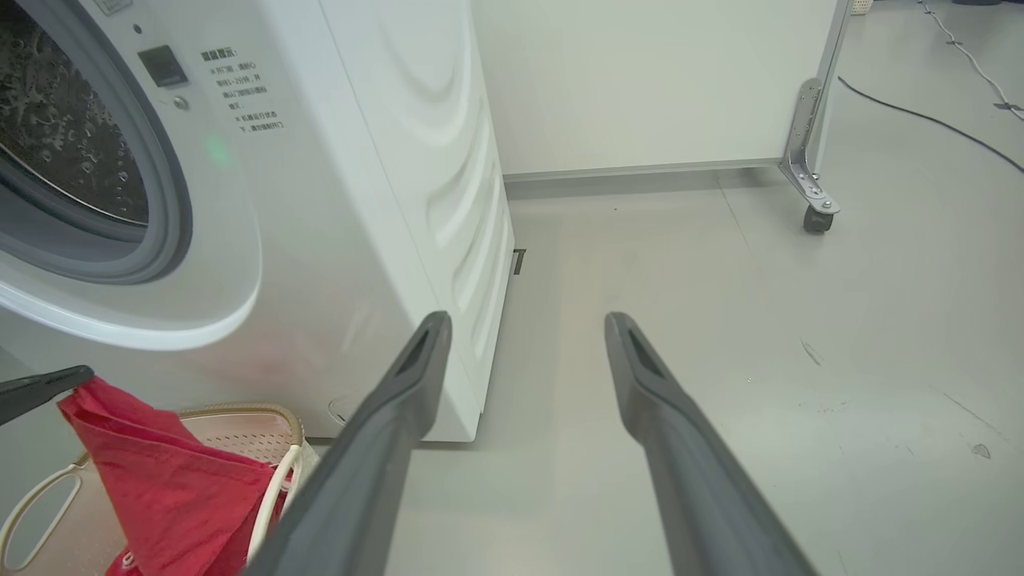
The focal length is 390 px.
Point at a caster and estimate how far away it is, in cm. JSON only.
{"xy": [816, 221], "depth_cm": 69.7}
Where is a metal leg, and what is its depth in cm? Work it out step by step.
Position in the image: (794, 166)
Opposite edges: (797, 100), (815, 231)
Apparent span = sqrt((815 - 797)^2 + (231 - 100)^2) = 132 px
Actual span ≈ 25.2 cm
Distance = focal length * actual span / apparent span = 390 * 25.2 / 132 = 74.5 cm
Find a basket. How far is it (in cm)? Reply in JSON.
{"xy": [254, 430], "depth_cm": 46.5}
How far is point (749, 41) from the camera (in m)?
0.658
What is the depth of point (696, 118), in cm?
76.0
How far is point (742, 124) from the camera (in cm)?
75.5
